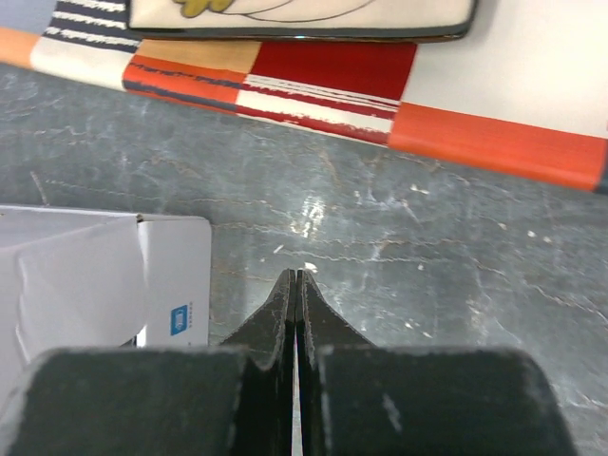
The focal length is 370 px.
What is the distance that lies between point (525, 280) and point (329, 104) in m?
0.14

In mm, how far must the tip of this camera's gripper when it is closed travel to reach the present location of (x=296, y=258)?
77

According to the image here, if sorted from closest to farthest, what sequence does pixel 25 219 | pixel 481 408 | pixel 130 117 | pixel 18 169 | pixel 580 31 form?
pixel 481 408 < pixel 580 31 < pixel 25 219 < pixel 130 117 < pixel 18 169

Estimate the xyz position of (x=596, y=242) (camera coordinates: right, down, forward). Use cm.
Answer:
(13.8, 0.6, 17.2)

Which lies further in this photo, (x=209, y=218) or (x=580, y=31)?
(x=209, y=218)

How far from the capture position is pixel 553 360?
0.18 meters

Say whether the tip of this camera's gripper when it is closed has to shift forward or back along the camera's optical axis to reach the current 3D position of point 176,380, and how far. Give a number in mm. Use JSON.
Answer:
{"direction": "back", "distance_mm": 117}

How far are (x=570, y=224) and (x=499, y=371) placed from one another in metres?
0.18

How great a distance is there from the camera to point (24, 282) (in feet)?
0.45

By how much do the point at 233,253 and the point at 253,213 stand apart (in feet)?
0.10

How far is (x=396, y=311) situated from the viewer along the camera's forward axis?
206mm

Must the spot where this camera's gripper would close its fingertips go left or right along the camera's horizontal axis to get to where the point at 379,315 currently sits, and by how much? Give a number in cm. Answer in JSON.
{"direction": "right", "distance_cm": 4.6}

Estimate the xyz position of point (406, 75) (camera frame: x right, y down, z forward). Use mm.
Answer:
(55, -81, 196)

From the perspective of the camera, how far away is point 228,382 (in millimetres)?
33

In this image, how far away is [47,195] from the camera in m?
0.30

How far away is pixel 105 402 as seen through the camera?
0.03 m

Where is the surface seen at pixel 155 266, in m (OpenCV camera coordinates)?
(-0.078, 0.020, 0.197)

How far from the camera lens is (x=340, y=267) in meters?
0.22

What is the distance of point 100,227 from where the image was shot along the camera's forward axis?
171 mm

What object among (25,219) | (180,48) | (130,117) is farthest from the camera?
(130,117)

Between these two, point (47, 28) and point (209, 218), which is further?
point (47, 28)

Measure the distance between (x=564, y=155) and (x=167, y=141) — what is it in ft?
0.76

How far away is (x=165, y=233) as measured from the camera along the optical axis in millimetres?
203

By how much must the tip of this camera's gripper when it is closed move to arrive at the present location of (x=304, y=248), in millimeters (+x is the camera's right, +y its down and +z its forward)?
(3, -9, 75)

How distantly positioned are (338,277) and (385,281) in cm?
2.7

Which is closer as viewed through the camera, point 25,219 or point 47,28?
point 25,219

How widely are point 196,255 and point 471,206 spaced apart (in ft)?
0.53
